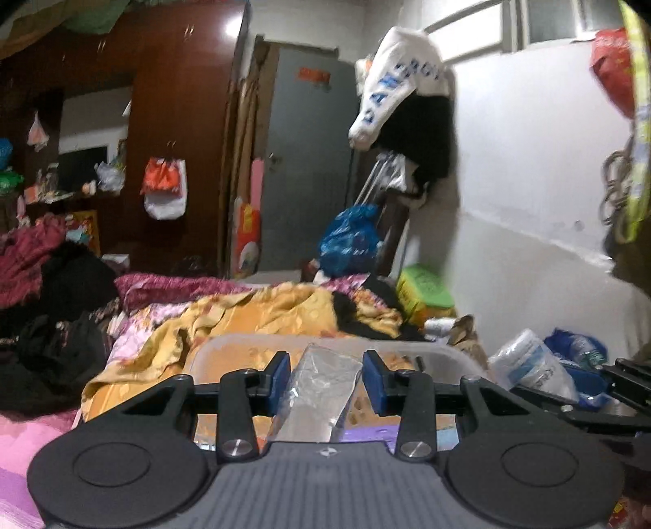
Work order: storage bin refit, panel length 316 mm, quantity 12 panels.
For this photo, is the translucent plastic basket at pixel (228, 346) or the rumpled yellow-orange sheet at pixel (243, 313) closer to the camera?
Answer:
translucent plastic basket
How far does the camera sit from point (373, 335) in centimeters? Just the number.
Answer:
100.3
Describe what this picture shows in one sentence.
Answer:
A black gripper reaches toward a translucent plastic container in a cluttered room with heaps of clothes and fabric, a dark brown wardrobe, a grey door and white walls.
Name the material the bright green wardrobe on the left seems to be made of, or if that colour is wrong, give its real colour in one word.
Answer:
Brown
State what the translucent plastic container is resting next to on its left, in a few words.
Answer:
A rumpled yellow-orange cloth
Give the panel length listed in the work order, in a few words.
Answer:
316 mm
